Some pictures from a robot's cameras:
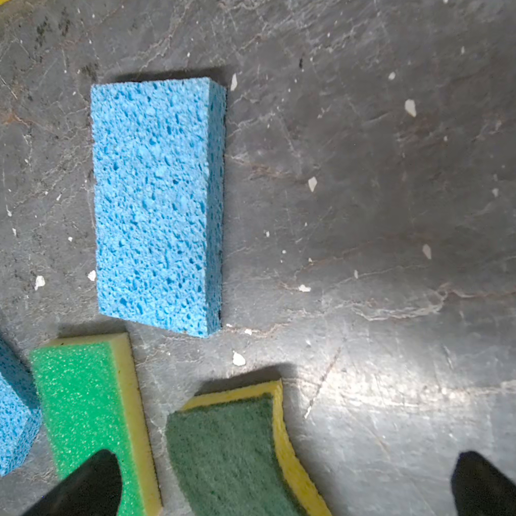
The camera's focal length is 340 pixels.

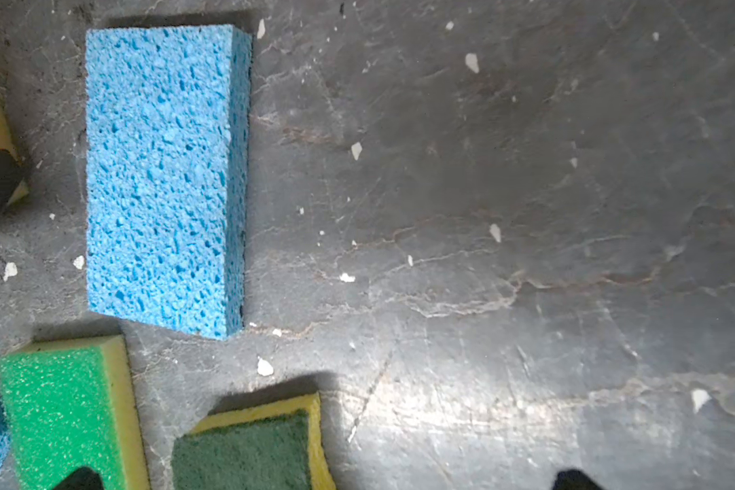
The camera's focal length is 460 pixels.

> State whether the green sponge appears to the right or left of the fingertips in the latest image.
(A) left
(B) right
(A)
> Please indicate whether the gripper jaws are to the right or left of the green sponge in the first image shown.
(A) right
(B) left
(A)
